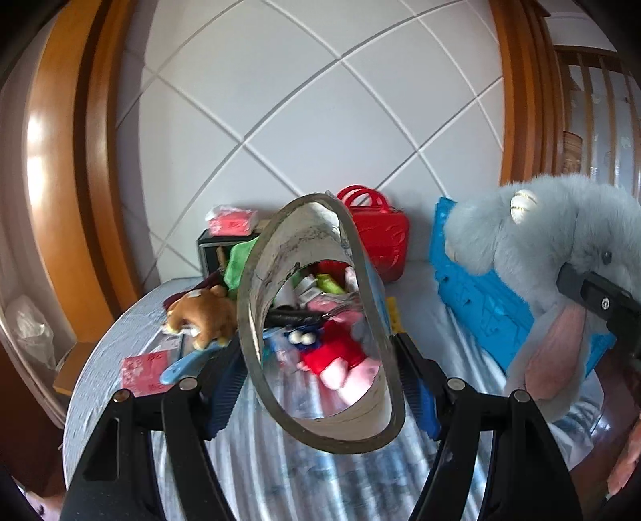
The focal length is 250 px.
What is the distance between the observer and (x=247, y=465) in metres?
0.278

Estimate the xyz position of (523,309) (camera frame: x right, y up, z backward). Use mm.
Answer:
(380, -70, -339)

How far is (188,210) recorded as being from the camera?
701 millimetres

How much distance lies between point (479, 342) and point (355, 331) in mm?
331

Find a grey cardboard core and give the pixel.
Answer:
(316, 320)

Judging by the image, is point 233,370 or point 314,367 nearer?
point 233,370

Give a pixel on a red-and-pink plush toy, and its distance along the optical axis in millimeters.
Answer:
(341,360), 395 millimeters

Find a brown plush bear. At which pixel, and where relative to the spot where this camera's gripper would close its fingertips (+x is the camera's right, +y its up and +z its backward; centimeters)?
[204,316], offset (-20.5, -4.5, -26.8)

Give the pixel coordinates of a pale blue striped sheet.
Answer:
(280, 472)

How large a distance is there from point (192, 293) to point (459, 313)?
0.643 metres

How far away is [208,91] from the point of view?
1.776ft

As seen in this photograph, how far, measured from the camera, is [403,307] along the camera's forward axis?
2.191ft

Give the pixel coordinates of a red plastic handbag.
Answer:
[381, 237]

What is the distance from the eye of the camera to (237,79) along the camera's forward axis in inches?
21.42

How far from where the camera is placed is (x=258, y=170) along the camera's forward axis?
69.7 cm

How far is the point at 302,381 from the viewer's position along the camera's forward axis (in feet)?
1.456

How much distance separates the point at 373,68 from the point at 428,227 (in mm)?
638

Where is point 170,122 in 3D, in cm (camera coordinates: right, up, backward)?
(-46.5, 46.0, -55.5)

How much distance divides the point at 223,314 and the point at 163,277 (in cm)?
52.8

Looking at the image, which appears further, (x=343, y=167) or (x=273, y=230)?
(x=343, y=167)

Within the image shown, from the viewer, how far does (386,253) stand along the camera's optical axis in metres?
0.710
